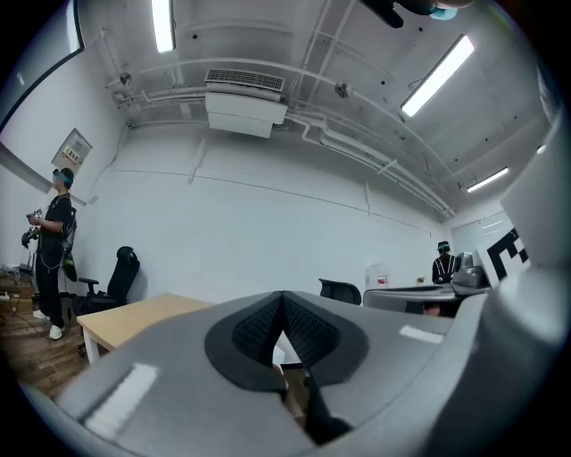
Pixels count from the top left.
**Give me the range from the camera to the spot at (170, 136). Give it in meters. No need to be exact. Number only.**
1.6

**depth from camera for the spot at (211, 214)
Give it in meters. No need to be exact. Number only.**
1.5

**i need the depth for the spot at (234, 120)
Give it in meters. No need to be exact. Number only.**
1.5

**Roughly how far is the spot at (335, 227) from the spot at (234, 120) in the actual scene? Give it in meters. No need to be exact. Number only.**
2.0

